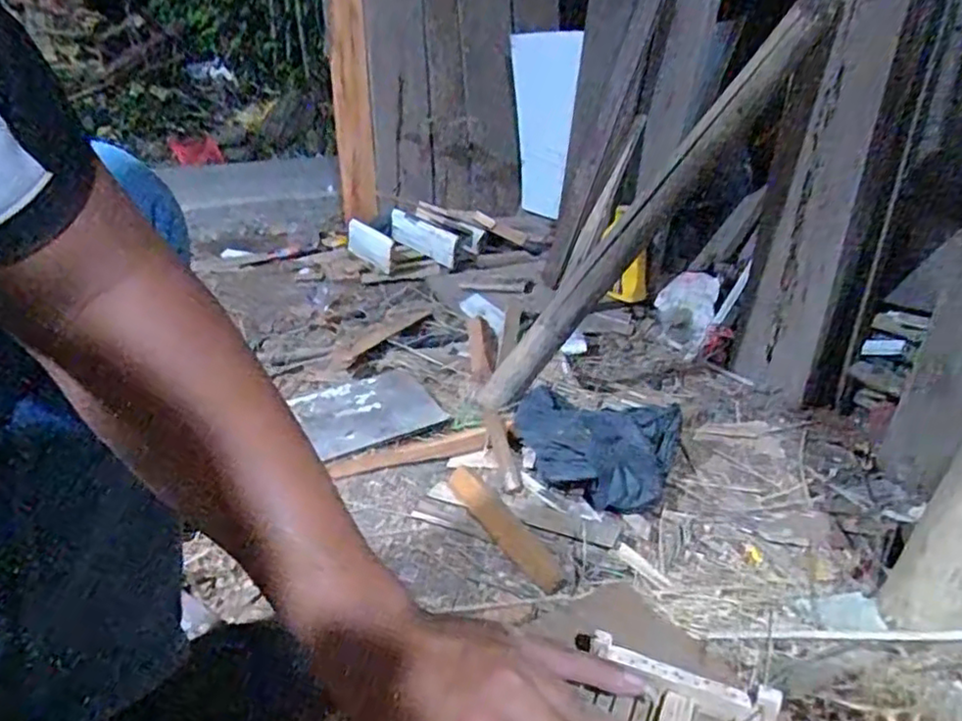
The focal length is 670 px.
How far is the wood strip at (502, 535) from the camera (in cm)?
80.6
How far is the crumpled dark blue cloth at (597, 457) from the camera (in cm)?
93.0
